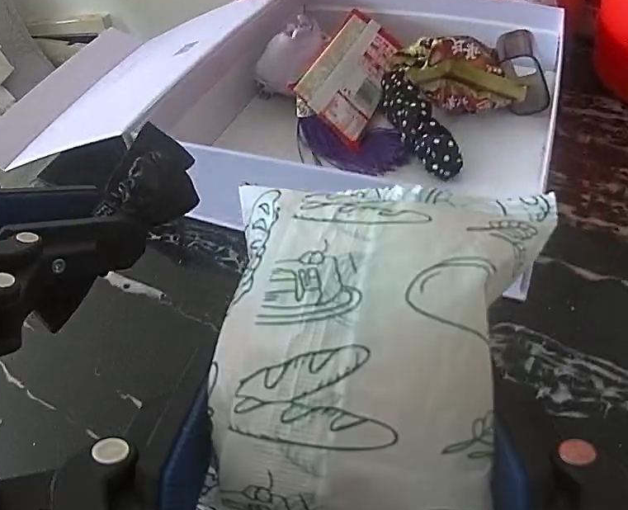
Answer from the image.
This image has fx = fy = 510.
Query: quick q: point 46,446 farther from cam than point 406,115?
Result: No.
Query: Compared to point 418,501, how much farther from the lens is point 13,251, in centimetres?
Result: 4.0
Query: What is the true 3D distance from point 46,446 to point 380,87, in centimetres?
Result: 31.1
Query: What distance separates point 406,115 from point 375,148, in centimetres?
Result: 3.0
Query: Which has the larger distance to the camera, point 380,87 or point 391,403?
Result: point 380,87
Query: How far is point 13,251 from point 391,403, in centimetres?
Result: 10.7
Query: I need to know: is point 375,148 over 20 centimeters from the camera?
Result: Yes.
